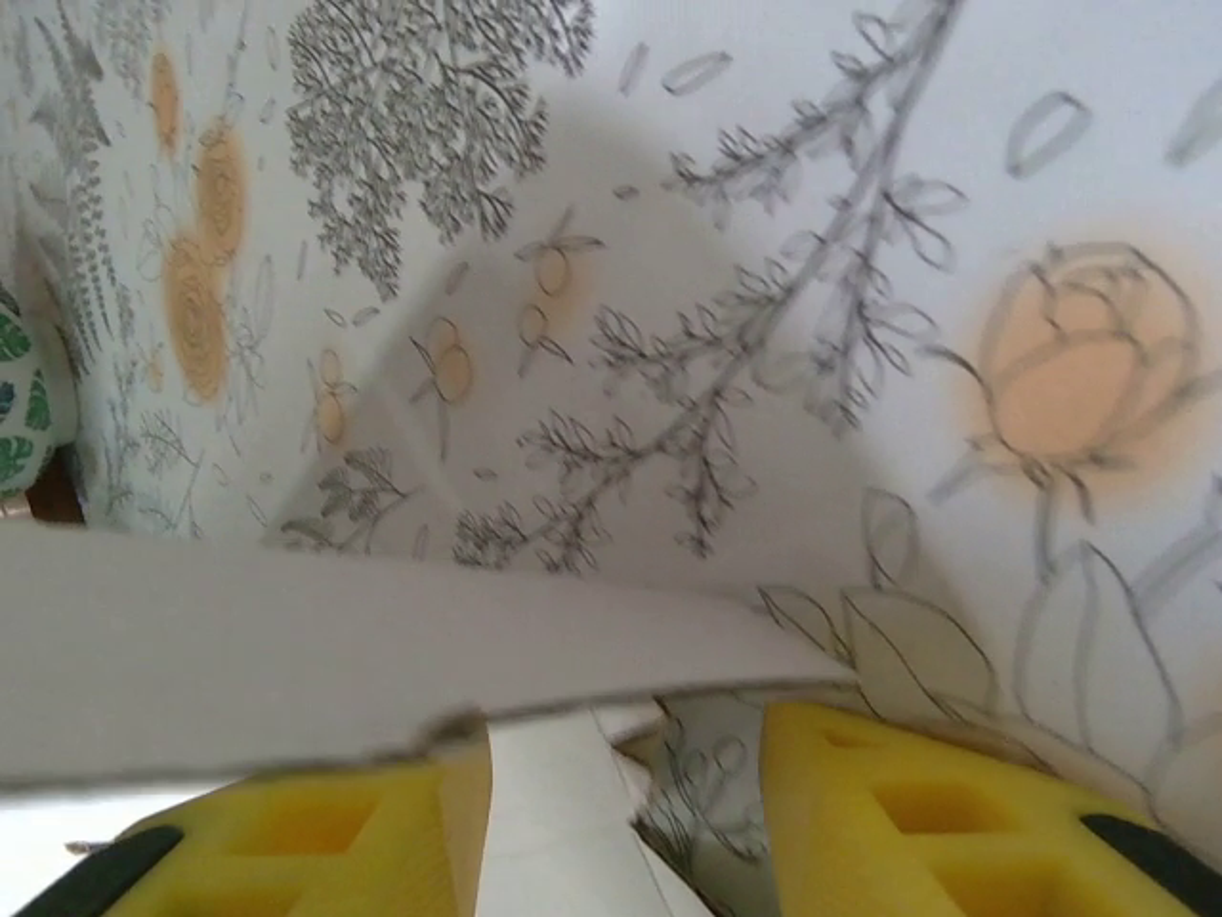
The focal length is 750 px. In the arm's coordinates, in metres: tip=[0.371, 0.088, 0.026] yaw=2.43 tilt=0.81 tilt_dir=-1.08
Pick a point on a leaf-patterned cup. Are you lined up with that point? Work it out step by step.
Leaf-patterned cup: pixel (35, 377)
Spot straight below the gripper: (694, 701)
Offset right in the picture ≈ -0.306 m
Offset up in the picture ≈ 0.036 m
Picture right, in the arm's axes = (cos(yaw), sin(yaw)) = (cos(2.43), sin(2.43)) = (-0.757, 0.653)
Picture up, in the arm's axes = (-sin(yaw), cos(yaw)) = (-0.653, -0.757)
Move = offset right × picture right + offset up × picture up = -0.306 × (-0.757, 0.653) + 0.036 × (-0.653, -0.757) = (0.208, -0.227) m
Goal = tip + move = (0.371, 0.088) + (0.208, -0.227) = (0.579, -0.139) m
Length of the move = √(0.208² + (-0.227)²) = 0.308 m
Lined up (within 0.02 m)? 0.308 ≥ 0.02, so no
